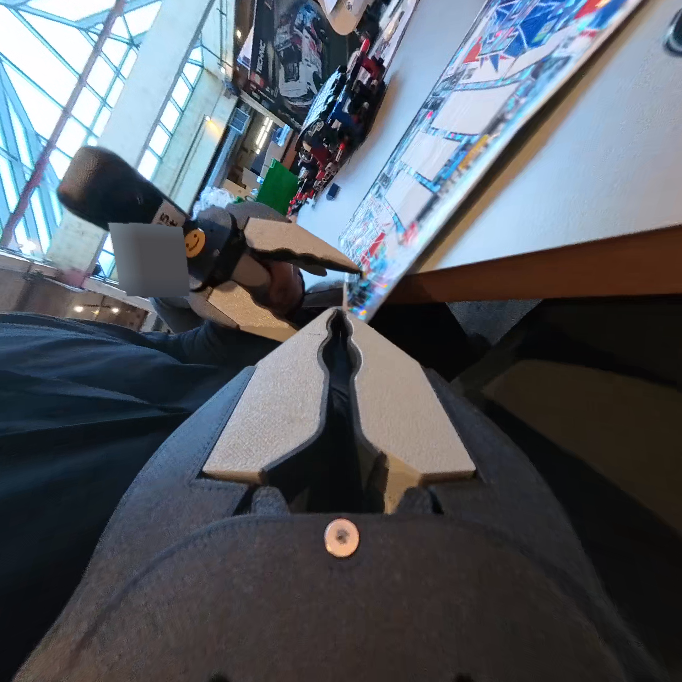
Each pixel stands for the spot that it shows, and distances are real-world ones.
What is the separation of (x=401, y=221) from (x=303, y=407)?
0.140 meters

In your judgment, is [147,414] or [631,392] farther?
[147,414]

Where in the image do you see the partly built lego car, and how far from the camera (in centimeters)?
[339,107], 32.9 centimeters

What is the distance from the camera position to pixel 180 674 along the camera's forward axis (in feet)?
0.120

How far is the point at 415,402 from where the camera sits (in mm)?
83

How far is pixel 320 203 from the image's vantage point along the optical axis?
461 millimetres

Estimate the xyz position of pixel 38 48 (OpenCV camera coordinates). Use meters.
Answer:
(-4.757, -4.595, 4.495)

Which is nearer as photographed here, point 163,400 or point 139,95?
point 163,400

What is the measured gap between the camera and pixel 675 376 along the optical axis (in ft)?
0.378

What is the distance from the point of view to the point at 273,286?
26.2cm

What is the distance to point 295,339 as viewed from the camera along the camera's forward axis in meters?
0.110

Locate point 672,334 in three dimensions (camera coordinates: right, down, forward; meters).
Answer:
(0.136, -0.003, 0.118)

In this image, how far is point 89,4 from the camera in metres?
4.624

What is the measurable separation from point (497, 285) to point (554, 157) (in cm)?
4.5

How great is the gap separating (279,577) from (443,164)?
0.609 ft

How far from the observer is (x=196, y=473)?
6.4 cm

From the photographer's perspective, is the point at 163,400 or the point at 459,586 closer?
the point at 459,586

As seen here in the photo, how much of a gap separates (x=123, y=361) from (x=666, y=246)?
354 mm
